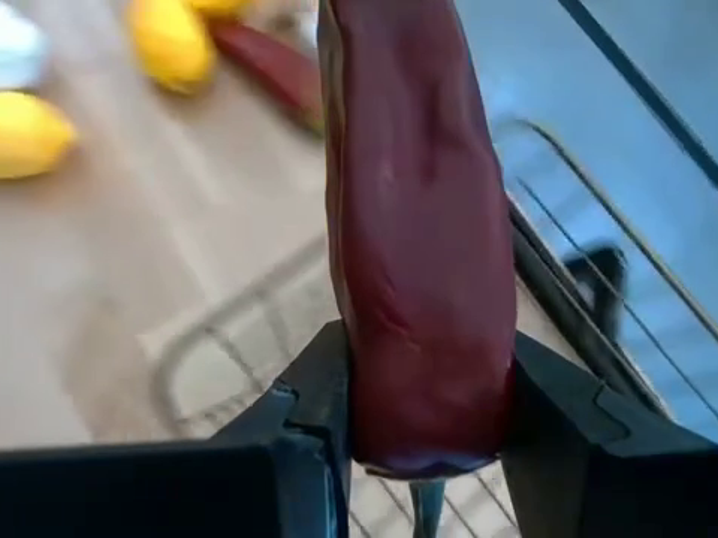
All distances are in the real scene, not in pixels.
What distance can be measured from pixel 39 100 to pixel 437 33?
343mm

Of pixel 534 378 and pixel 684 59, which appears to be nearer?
pixel 534 378

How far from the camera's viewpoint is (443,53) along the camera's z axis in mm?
90

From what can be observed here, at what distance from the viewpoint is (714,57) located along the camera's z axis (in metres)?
0.965

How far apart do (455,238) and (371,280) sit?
17 mm

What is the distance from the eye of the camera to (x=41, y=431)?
281mm

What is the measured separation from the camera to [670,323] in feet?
1.164

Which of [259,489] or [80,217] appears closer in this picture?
[259,489]

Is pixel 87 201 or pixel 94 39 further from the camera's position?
pixel 94 39

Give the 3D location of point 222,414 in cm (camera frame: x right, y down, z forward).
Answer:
(-8.4, 8.9, 29.9)

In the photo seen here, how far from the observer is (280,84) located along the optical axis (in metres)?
0.332

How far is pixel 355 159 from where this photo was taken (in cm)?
8.7

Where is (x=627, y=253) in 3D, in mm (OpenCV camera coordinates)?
(205, -12, 363)

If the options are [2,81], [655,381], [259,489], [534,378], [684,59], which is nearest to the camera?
[259,489]

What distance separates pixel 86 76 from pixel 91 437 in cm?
24.2

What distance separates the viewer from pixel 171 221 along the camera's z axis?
12.80 inches

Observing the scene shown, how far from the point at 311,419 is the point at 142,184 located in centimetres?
30.7

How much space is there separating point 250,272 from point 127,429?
11.8cm

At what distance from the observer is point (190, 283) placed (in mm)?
317

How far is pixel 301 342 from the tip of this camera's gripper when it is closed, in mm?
217

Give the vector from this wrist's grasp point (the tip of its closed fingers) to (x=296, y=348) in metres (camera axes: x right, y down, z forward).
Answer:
(-0.054, 0.034, 0.208)

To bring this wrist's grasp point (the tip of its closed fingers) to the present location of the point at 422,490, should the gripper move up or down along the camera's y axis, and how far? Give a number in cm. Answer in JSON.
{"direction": "down", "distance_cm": 2.5}

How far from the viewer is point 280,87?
1.091ft

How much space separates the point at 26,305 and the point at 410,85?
302 mm

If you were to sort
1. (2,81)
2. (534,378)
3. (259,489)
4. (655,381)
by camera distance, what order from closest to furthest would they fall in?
(259,489) < (534,378) < (2,81) < (655,381)

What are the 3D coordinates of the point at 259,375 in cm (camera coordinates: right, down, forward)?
(-6.3, 6.7, 30.8)

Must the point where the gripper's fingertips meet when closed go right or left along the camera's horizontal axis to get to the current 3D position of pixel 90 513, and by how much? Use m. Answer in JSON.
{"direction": "left", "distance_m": 0.034}
